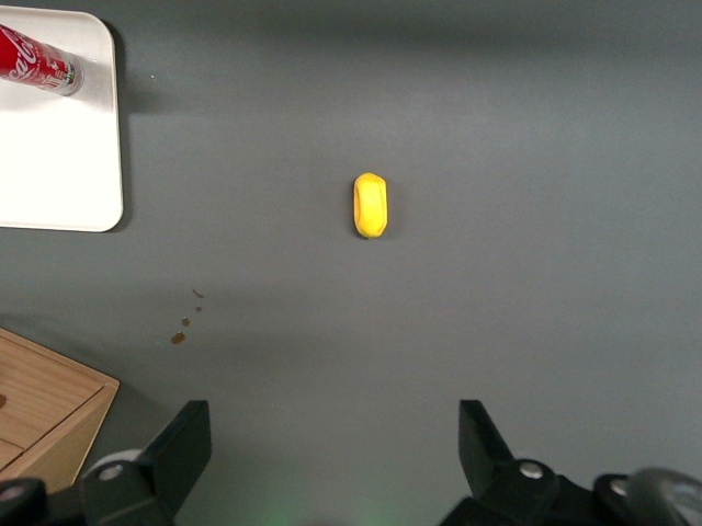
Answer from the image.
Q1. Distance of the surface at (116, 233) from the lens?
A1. Roughly 22.4 in.

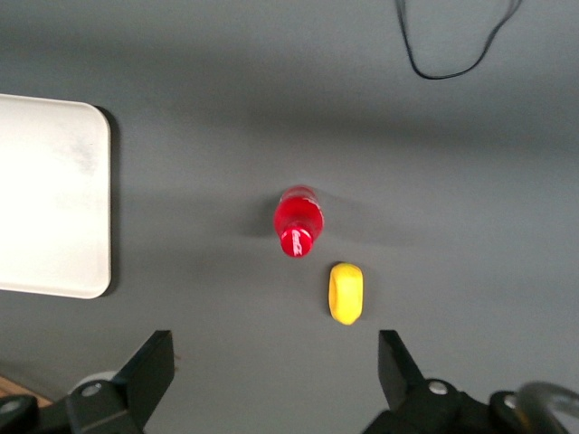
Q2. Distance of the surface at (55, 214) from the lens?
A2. Roughly 18.7 in.

